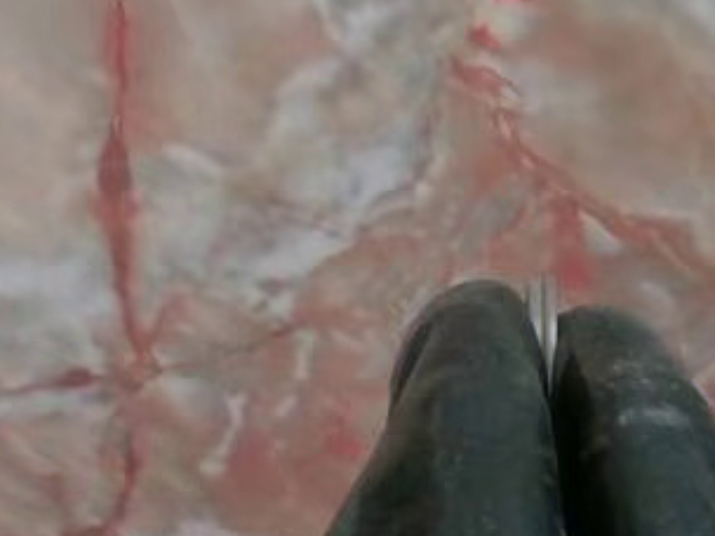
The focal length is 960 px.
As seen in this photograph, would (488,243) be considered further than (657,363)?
Yes

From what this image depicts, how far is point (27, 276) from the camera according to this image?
0.498 meters

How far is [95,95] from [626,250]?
251mm

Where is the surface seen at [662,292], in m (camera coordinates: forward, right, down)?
(0.458, 0.151, 0.012)

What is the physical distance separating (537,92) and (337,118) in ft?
0.288

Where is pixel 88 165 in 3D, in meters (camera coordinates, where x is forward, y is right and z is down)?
(0.454, -0.122, -0.046)

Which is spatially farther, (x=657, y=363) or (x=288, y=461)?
(x=288, y=461)

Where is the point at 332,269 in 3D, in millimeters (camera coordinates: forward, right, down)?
(474, -11, 1)

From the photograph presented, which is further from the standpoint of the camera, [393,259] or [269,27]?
[393,259]

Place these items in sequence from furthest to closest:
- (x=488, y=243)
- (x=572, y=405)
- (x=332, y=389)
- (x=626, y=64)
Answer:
(x=332, y=389), (x=488, y=243), (x=626, y=64), (x=572, y=405)

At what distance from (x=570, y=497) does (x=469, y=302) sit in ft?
0.079

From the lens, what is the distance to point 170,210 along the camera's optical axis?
46.4 cm

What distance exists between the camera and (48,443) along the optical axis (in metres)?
0.575

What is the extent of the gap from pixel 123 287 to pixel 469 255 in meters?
0.176

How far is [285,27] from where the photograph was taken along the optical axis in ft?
1.316

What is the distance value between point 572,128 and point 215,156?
0.528 ft

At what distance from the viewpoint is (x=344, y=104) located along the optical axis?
0.419 metres

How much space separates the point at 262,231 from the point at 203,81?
3.13 inches

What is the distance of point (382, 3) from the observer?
38.9cm

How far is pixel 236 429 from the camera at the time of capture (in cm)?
55.2

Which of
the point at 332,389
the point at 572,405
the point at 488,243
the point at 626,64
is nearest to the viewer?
the point at 572,405

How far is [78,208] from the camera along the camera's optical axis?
469mm

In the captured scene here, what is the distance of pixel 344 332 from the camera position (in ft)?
1.631
